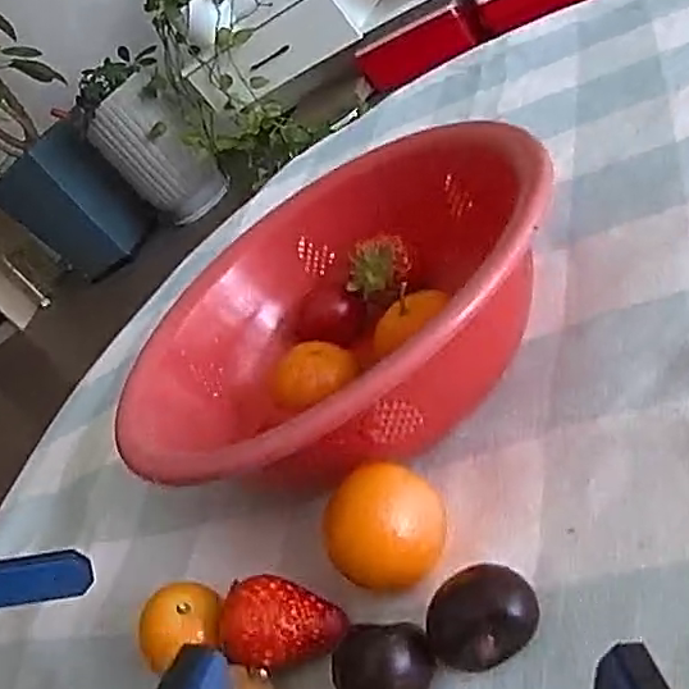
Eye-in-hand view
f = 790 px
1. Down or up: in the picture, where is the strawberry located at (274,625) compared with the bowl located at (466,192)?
Down
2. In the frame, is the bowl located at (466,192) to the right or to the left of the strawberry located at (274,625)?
Right
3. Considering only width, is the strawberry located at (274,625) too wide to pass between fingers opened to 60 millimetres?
Nope
